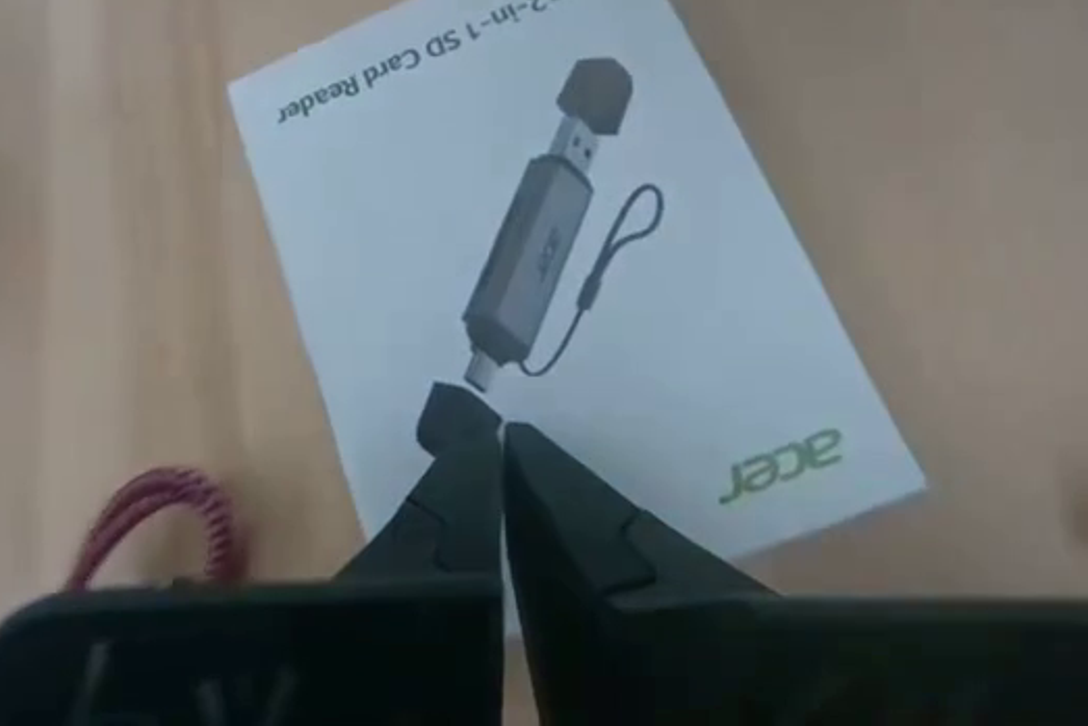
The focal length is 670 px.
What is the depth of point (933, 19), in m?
0.127
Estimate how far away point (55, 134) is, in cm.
15.8
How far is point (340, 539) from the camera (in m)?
0.124
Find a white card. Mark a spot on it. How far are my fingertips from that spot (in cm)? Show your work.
Where the fingertips would meet: at (518, 462), depth ≈ 10.9 cm
White card: at (708, 396), depth ≈ 11.4 cm
Forward = object depth − fingertip depth = 11.4 − 10.9 = 0.5 cm
Right of the fingertips ≈ 3.3 cm
Down from the fingertips ≈ -1.0 cm
Total distance = √(forward² + right² + down²) = √(0.5² + 3.3² + (-1.0)²) = 3.5 cm
